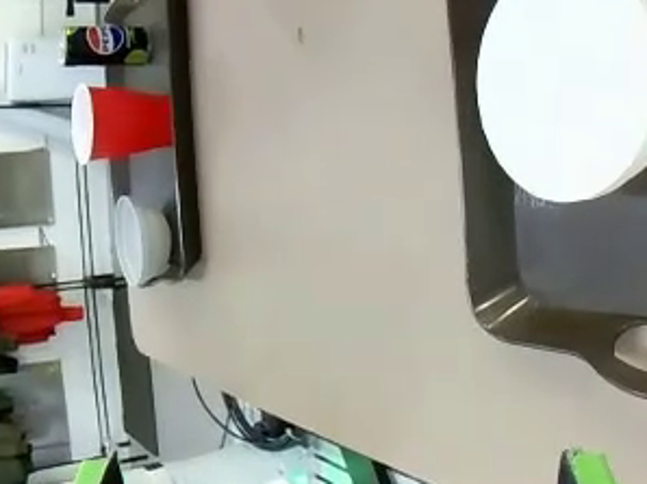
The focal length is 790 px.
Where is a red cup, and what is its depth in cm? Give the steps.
Pixel: (113, 124)
Edges: (70, 124), (170, 124)
Span in pixels = 170 - 70 = 100 px
True span ~ 12.1 cm
Depth = focal length * true span / span in pixels = 790 * 12.1 / 100 = 95.6 cm
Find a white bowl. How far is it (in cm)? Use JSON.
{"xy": [576, 55], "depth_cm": 33.5}
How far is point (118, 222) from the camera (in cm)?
101.5
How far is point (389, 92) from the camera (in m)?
0.558
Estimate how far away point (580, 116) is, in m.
0.336
